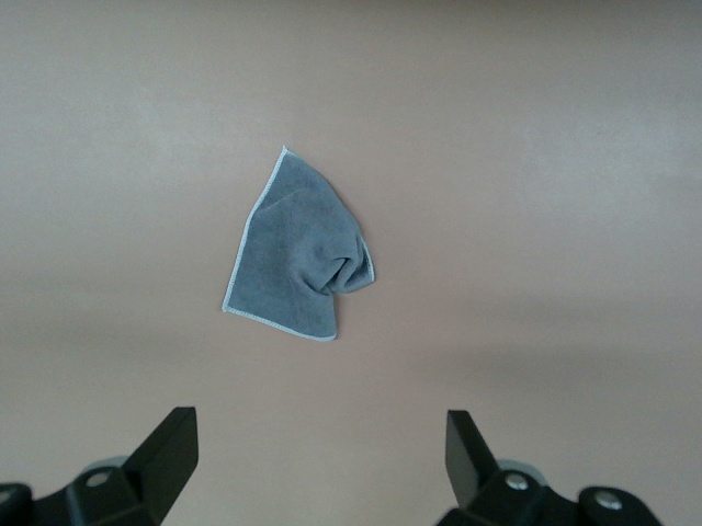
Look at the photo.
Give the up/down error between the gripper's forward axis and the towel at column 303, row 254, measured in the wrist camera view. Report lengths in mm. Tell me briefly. Just 30 millimeters up.
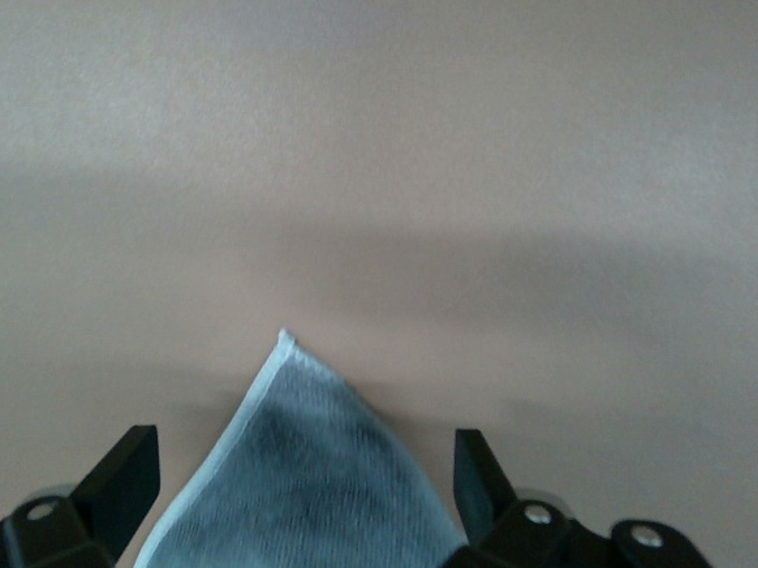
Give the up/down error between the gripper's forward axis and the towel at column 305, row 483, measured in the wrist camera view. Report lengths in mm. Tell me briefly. Just 22 millimeters down.
